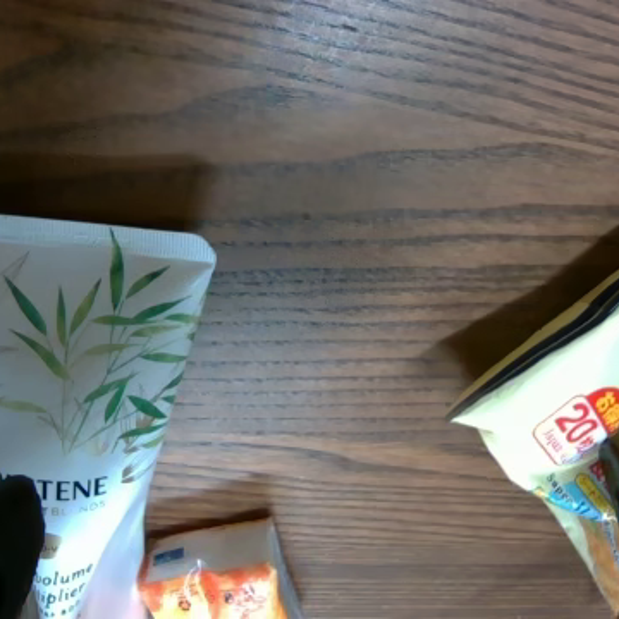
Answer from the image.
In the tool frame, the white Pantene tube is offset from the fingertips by 6 centimeters to the left, 1 centimeter up and 6 centimeters forward.
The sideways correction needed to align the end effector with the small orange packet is 4 centimeters to the left.
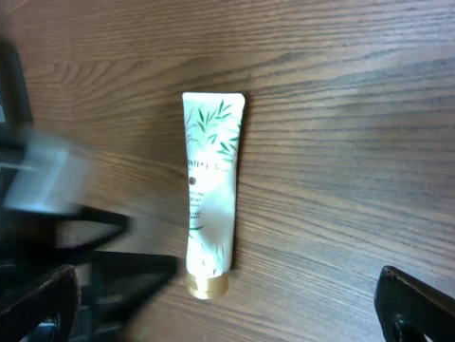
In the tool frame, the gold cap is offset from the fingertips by 2 centimeters to the left, 17 centimeters down and 16 centimeters forward.
